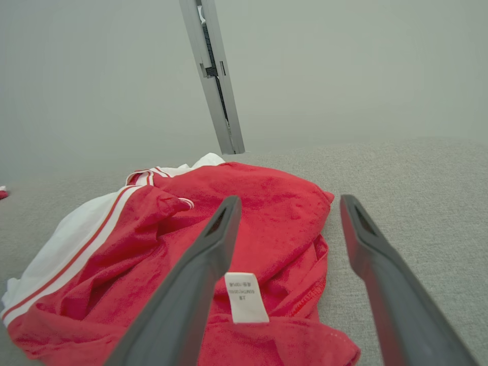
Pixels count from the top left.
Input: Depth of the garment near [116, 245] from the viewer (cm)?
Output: That's 22.2 cm.
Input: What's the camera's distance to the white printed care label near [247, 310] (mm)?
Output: The depth is 155 mm.
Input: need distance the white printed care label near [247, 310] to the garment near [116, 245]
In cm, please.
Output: About 14.5 cm, straight-line.
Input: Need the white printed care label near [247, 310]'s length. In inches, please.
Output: Around 1.3 in long.
